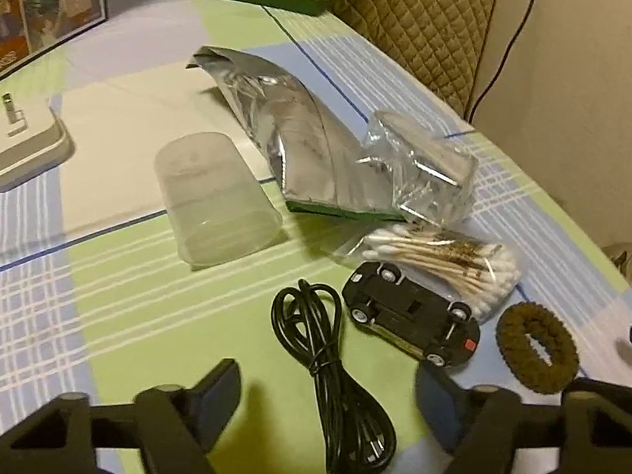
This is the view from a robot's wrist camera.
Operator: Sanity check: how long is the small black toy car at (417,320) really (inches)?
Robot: 2.7 in
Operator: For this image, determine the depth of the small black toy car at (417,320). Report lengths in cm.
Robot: 19.7 cm
